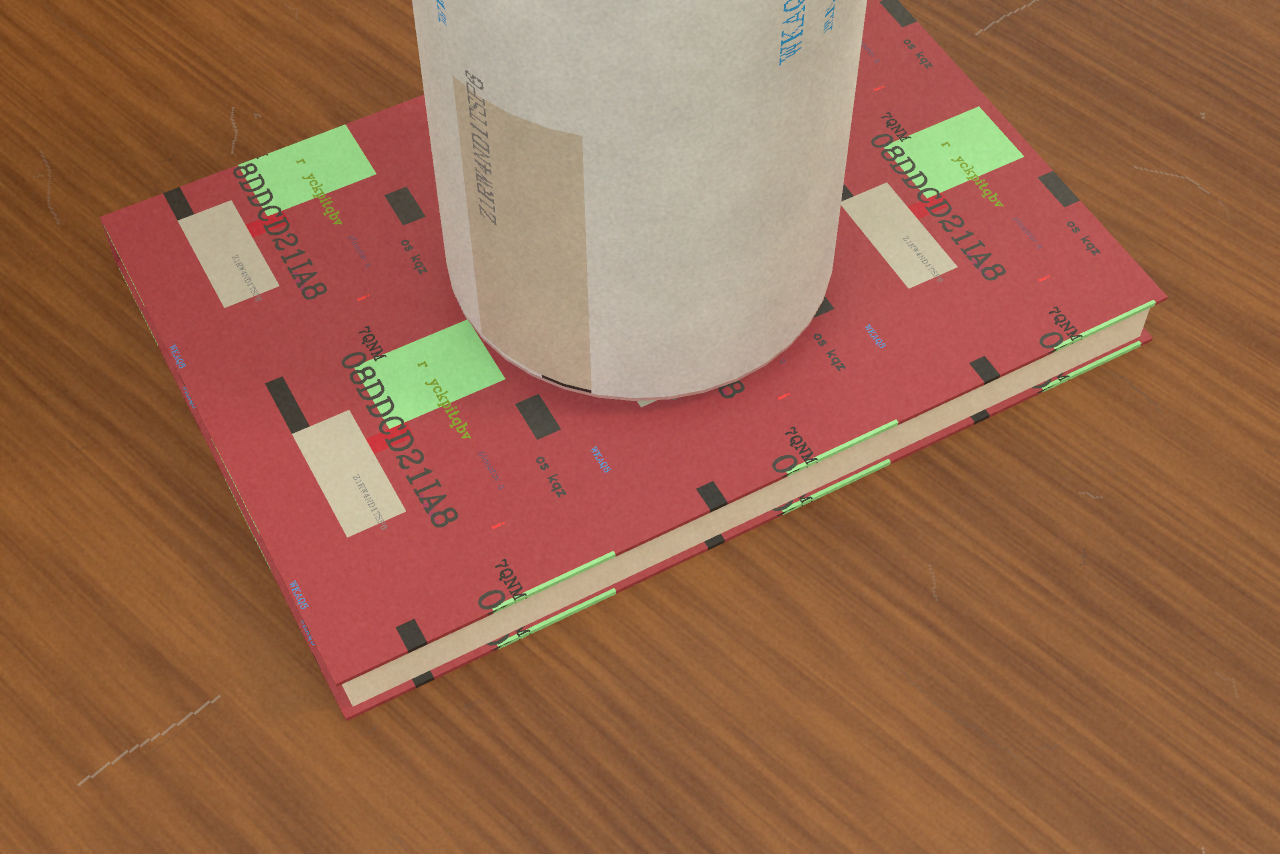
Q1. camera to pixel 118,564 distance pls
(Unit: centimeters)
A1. 34.1 centimeters.

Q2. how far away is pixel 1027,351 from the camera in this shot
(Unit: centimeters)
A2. The depth is 35.1 centimeters.

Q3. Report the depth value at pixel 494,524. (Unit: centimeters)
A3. Pixel 494,524 sits about 32.9 centimeters away.

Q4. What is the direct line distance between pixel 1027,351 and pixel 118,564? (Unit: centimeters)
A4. It's about 17.1 centimeters.

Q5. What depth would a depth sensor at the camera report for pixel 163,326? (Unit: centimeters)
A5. Approximately 35.5 centimeters.

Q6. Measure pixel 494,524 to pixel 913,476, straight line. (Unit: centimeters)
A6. My estimate is 8.0 centimeters.

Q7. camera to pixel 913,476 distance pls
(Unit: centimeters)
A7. About 35.2 centimeters.

